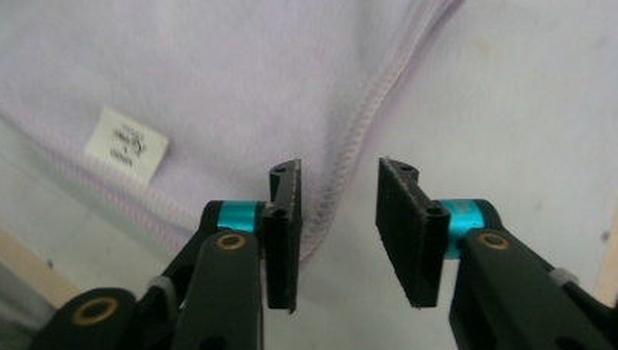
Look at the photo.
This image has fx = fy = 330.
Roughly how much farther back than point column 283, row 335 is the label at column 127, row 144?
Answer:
0.043 metres
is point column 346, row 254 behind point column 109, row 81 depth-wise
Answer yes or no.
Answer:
no
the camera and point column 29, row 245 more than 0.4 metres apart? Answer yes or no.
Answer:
no
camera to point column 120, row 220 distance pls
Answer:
0.151 metres
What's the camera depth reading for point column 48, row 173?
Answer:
0.166 metres
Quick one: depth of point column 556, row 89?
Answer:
0.155 metres
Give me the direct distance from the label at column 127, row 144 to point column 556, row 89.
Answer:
0.209 metres
